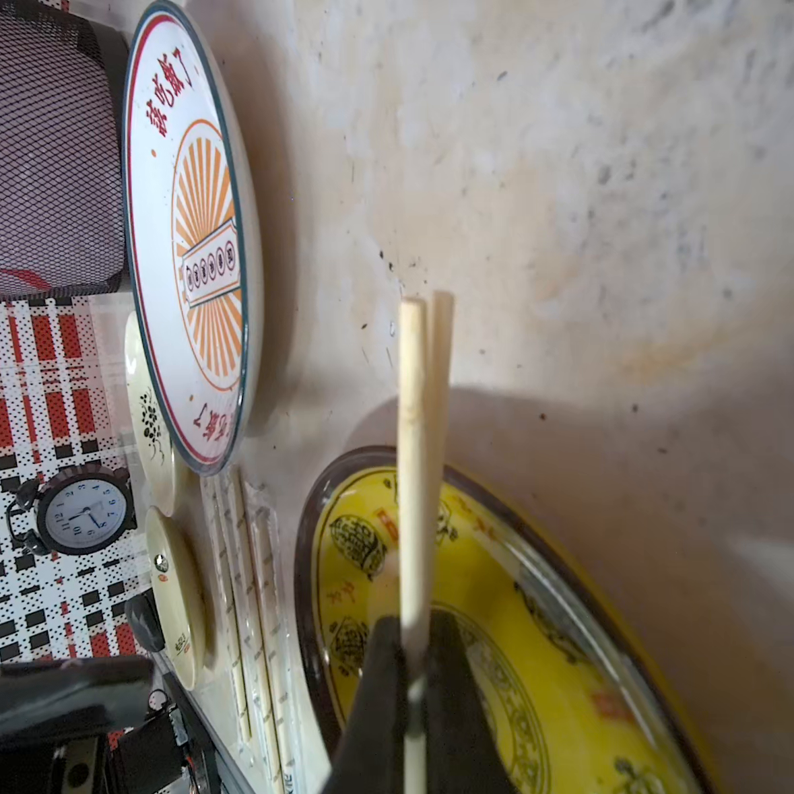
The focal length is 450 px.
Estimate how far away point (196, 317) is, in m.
0.278
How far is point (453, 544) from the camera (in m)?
0.124
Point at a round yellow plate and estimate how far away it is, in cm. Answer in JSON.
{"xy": [592, 745], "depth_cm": 9.8}
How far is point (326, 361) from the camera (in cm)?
17.2
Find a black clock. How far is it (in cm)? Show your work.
Location: (81, 506)
Opposite edges: (62, 468), (77, 554)
Apparent span = √((77 − 62)² + (554 − 468)²) = 87 px
Actual span ≈ 10.9 cm
Depth = focal length × actual span ÷ apparent span = 450 × 10.9 ÷ 87 = 56.4 cm
